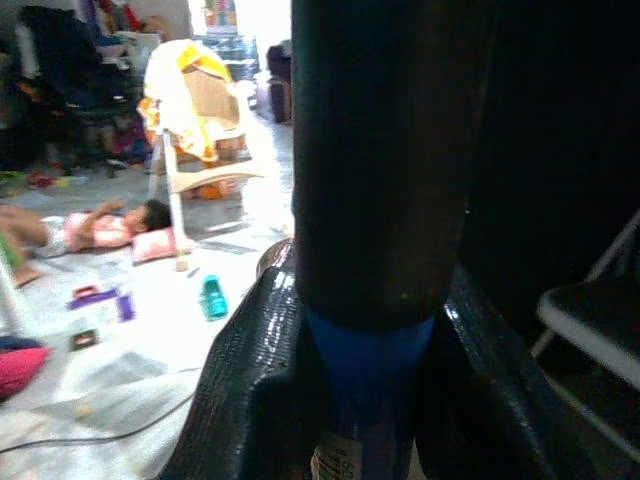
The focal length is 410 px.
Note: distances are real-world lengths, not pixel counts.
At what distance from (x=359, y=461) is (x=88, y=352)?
147.1cm

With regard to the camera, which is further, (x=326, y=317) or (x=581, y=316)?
(x=581, y=316)

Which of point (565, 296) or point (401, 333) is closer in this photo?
point (401, 333)

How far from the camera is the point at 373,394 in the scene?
6.4 centimetres

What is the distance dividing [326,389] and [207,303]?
4.887ft

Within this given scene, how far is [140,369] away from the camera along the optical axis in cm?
124.0

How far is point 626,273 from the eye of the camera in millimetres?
954

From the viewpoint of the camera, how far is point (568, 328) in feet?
2.716

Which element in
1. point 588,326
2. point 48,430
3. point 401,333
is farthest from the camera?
point 48,430

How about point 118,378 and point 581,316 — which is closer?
point 581,316

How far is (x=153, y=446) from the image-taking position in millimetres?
1025

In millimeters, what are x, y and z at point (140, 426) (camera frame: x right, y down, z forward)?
(-471, 507, 1071)

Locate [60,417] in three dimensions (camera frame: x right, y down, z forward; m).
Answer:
(-0.690, 0.489, 1.086)

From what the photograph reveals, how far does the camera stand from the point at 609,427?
2.816ft

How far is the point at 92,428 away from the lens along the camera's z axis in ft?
3.480

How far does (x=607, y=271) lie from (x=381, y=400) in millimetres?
1125

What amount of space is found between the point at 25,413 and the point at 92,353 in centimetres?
23.2

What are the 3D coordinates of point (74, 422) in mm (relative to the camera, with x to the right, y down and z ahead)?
(-647, 498, 1076)

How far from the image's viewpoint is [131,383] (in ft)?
3.915

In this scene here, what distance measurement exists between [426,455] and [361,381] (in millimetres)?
21

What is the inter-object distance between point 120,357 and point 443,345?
142.5 centimetres

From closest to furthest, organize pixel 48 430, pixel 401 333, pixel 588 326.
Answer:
1. pixel 401 333
2. pixel 588 326
3. pixel 48 430

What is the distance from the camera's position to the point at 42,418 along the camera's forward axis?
1084 mm
